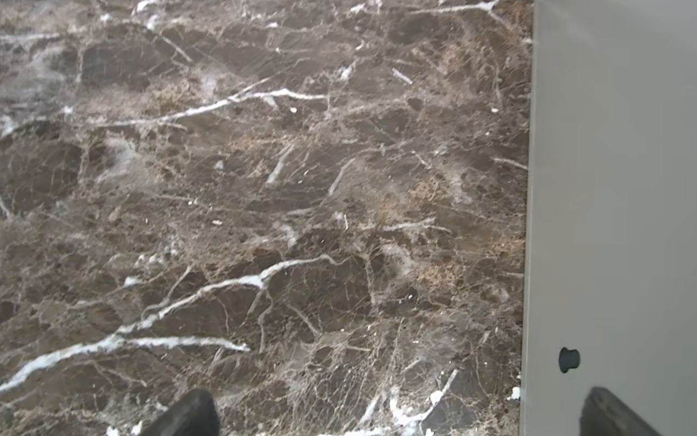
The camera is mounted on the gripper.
1. Looking at this photo, would you say pixel (491, 404) is nearer to the camera than pixel (107, 92)? Write 1 for yes and 0 for no.
1
2. Looking at this photo, would you say pixel (612, 297) is nearer to the camera than pixel (475, 15)? Write 1 for yes and 0 for no.
1
3. Looking at this photo, would you say pixel (556, 286) is nearer to the camera than pixel (317, 76)? Write 1 for yes and 0 for no.
1
